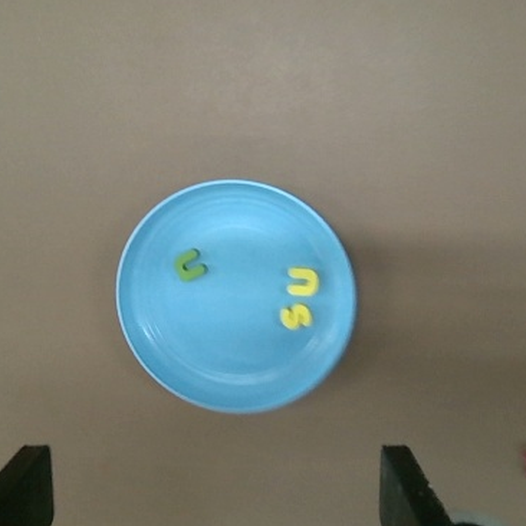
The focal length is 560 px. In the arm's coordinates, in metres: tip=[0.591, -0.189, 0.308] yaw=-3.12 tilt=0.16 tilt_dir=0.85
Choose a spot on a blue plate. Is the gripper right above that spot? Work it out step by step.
Blue plate: at (209, 334)
Where the gripper would land: (280, 244)
Offset right in the image ≈ -0.064 m
Offset up in the image ≈ -0.079 m
Image right, in the arm's axes = (cos(yaw), sin(yaw)) = (cos(-3.12), sin(-3.12)) = (-1.000, -0.022)
Image up, in the arm's axes = (-sin(yaw), cos(yaw)) = (0.022, -1.000)
Move = offset right * image right + offset up * image up = -0.064 * (-1.000, -0.022) + (-0.079) * (0.022, -1.000) = (0.062, 0.080) m
Target = tip + move = (0.591, -0.189) + (0.062, 0.080) = (0.653, -0.109) m
Length of the move = sqrt(0.062^2 + 0.080^2) = 0.101 m
Lined up (within 0.02 m)? 0.101 >= 0.02, so no
